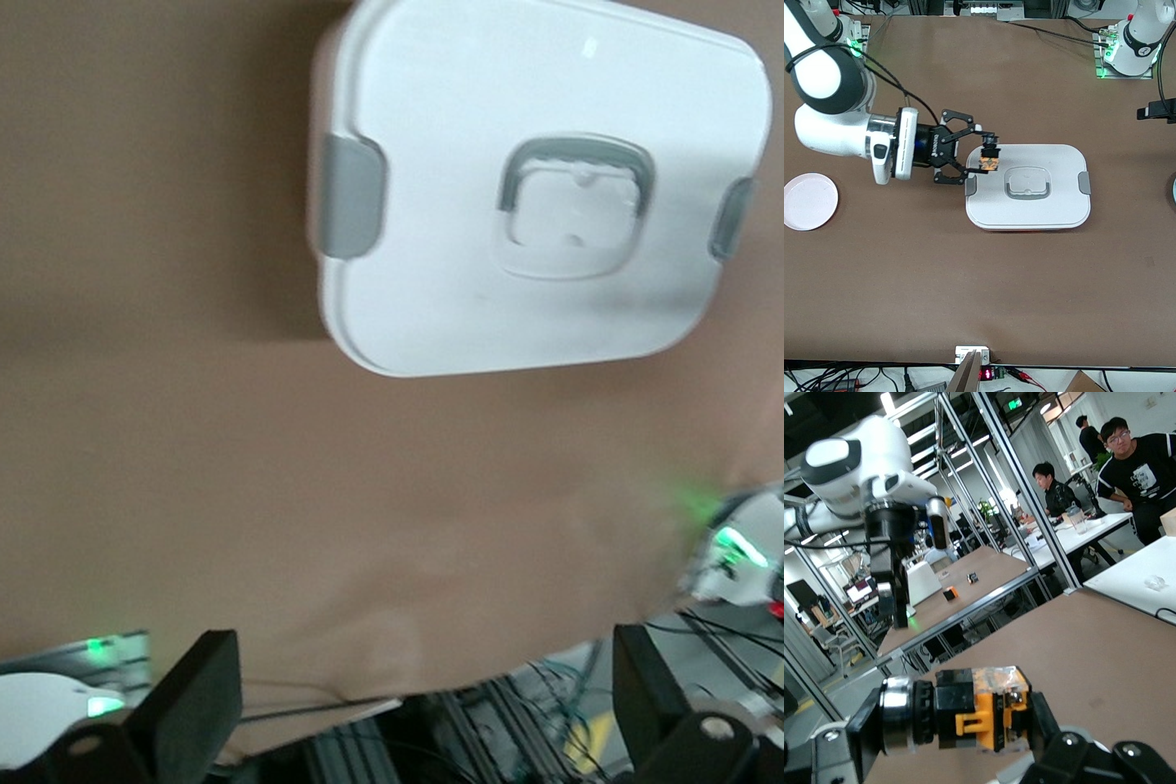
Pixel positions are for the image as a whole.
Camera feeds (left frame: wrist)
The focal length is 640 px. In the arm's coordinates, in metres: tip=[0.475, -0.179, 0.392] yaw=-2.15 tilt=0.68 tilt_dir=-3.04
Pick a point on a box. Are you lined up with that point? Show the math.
Box: at (432, 259)
Going straight down, the gripper lands at: (202, 213)
Offset right in the picture ≈ 0.114 m
Offset up in the picture ≈ -0.007 m
Picture right, in the arm's axes = (cos(yaw), sin(yaw)) = (cos(-2.15), sin(-2.15)) = (-0.547, -0.837)
Picture up, in the arm's axes = (-sin(yaw), cos(yaw)) = (0.837, -0.547)
Move = offset right × picture right + offset up × picture up = 0.114 × (-0.547, -0.837) + (-0.007) × (0.837, -0.547) = (-0.068, -0.092) m
Goal = tip + move = (0.475, -0.179) + (-0.068, -0.092) = (0.407, -0.271) m
Length of the move = √((-0.068)² + (-0.092)²) = 0.114 m
Lined up (within 0.02 m)? 0.114 ≥ 0.02, so no
